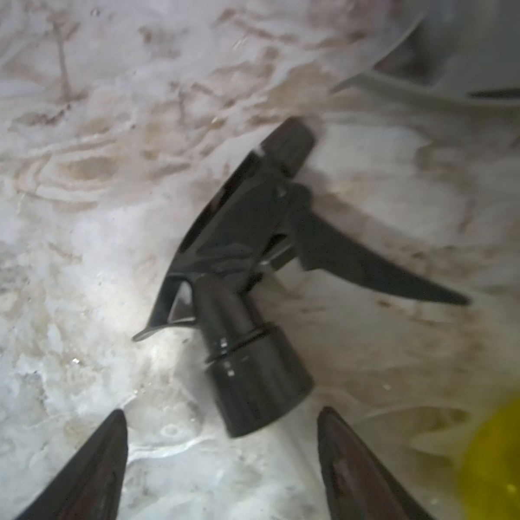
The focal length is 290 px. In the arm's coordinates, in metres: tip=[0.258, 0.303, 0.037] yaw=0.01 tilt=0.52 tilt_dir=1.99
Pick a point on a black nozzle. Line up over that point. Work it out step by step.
Black nozzle: pixel (263, 251)
Going straight down, the gripper lands at: (224, 424)
Error right in the picture ~ 0.013 m
Error up in the picture ~ 0.053 m
Picture right, in the arm's axes = (cos(yaw), sin(yaw)) = (cos(0.01), sin(0.01)) = (1.000, 0.010)
Picture up, in the arm's axes = (-sin(yaw), cos(yaw)) = (-0.010, 1.000)
Move = error right * picture right + error up * picture up = 0.013 * (1.000, 0.010) + 0.053 * (-0.010, 1.000) = (0.012, 0.053) m
Target = tip + move = (0.258, 0.303) + (0.012, 0.053) = (0.270, 0.356) m
Length of the move = sqrt(0.012**2 + 0.053**2) = 0.054 m
Lined up before the move (within 0.02 m)? 0.054 >= 0.02, so no
